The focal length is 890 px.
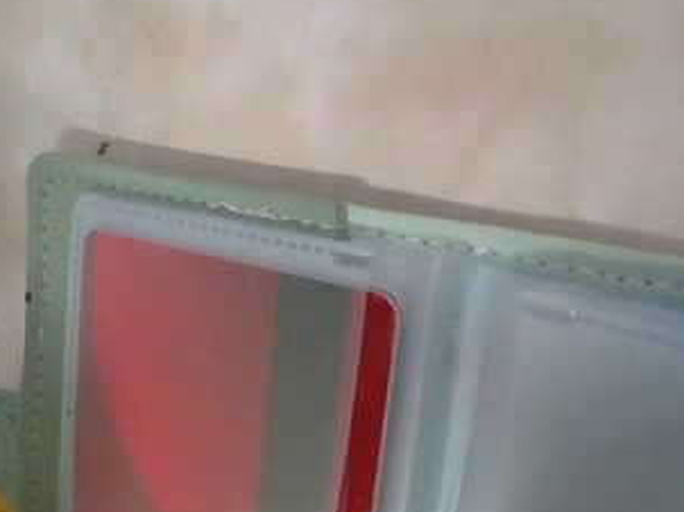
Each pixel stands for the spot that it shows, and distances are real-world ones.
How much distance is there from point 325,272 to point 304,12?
0.109 feet

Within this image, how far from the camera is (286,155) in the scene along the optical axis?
0.120 meters

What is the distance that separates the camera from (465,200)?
10.4 centimetres

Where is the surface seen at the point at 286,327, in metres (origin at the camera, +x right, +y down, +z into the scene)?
(-0.007, 0.009, 0.117)

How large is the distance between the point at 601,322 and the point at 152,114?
0.242ft

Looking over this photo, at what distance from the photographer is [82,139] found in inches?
5.64

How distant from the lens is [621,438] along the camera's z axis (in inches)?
3.56

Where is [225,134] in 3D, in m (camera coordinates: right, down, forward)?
(-0.016, -0.016, 0.126)

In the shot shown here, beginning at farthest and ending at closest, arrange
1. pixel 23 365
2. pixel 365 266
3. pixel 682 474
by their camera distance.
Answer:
pixel 23 365 → pixel 365 266 → pixel 682 474

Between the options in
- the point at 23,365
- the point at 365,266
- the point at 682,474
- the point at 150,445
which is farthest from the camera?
the point at 23,365

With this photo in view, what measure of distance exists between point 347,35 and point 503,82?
0.023 metres

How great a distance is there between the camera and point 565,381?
0.310ft

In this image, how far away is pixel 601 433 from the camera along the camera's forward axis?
0.092m

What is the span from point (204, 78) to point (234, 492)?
0.057 metres

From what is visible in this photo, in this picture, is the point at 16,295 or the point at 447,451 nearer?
the point at 447,451

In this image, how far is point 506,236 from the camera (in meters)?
0.100

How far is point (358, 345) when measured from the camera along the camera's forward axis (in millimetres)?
110

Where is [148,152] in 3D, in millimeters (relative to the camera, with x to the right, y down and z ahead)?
(-28, -15, 135)

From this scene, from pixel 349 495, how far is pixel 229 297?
0.031 metres

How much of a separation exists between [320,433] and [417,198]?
33 mm

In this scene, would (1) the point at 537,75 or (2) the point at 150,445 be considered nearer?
(1) the point at 537,75

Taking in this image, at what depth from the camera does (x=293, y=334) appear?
0.382 feet

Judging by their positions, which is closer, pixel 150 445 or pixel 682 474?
pixel 682 474
